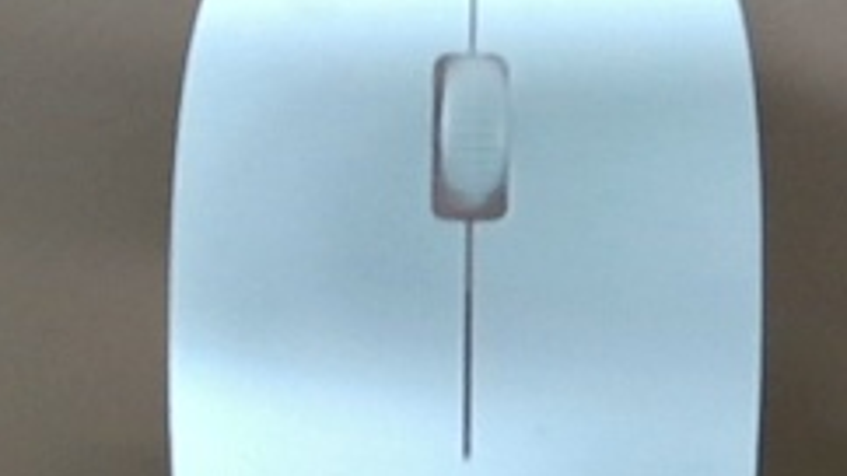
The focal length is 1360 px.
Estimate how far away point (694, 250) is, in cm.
13.2
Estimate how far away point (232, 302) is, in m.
0.131
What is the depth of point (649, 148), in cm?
13.2
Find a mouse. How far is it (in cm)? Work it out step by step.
Pixel: (463, 362)
Edge pixels: (169, 358), (761, 358)
Size in pixels = 761 - 169 = 592 px
Actual size ≈ 5.8 cm
Depth = focal length · actual size / size in pixels = 1360 · 5.8 / 592 = 13.3 cm
